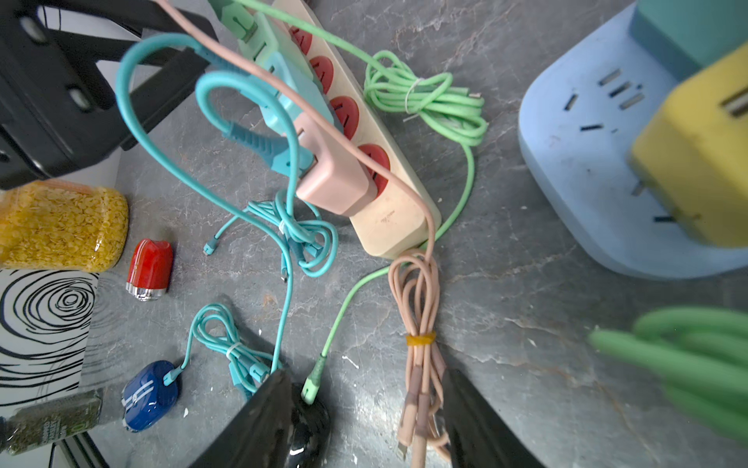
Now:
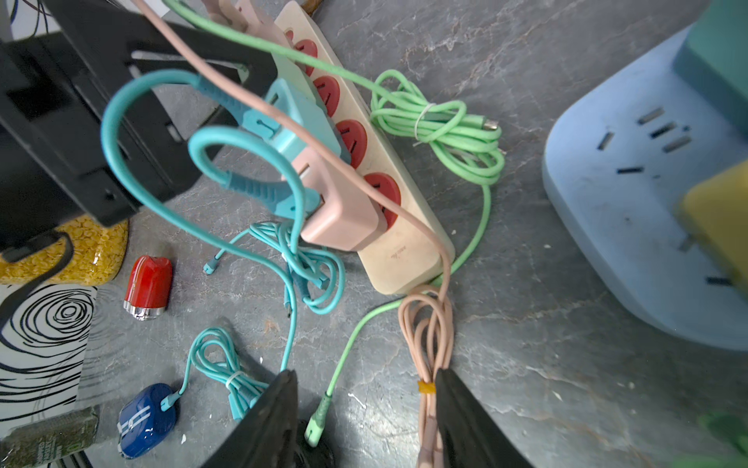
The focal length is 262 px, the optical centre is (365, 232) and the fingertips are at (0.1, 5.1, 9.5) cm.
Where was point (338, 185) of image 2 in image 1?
[330, 147]
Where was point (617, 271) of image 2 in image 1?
[580, 218]
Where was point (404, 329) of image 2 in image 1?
[394, 291]
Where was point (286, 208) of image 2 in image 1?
[282, 162]
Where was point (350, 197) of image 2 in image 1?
[342, 159]
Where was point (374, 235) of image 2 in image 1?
[365, 200]
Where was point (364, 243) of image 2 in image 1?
[356, 207]
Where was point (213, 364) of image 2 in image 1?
[214, 337]
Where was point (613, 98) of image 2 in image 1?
[578, 63]
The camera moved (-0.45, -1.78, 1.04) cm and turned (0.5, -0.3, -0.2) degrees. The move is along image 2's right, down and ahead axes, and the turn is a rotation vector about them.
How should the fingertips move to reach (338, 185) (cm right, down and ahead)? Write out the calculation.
Match in image 1: (330, 147)
Lens distortion: small, but non-square pixels can throw off triangulation
Depth ≈ 11.6 cm
Right of the camera ≈ -1.2 cm
Down from the camera ≈ -1.9 cm
Offset = (right, down, depth) - fingertips = (-1.2, -1.9, 11.6) - (0.1, 5.1, 9.5) = (-1.3, -7.0, 2.1) cm
Between the fingers? no
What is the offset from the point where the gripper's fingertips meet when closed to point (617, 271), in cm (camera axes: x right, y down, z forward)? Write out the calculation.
Match in image 1: (580, 218)
Lens distortion: small
Corrected for the turn = (580, 218) rotated by (-0.5, 0.3, 0.2) degrees = (582, 221)
Shift in y = 221 - 271 = -50 px
Pixels from centre = 221 - 232 = -11 px
Depth = (focal length · move down - pixels from centre · move ahead) / shift = (262 · (-1.78) - (-11) · 1.04) / (-50) = (-466.36 - (-11.44)) / (-50) = -454.92 / (-50) = 9.1 cm
Right of the camera = (x - centre x) · depth / focal length = (617 - 365) · 9.1 / 262 = 8.8 cm
Down from the camera = (y - centre y) · depth / focal length = (271 - 232) · 9.1 / 262 = 1.4 cm
Offset = (right, down, depth) - fingertips = (8.8, 1.4, 9.1) - (0.1, 5.1, 9.5) = (8.7, -3.7, -0.4) cm
Between the fingers? no
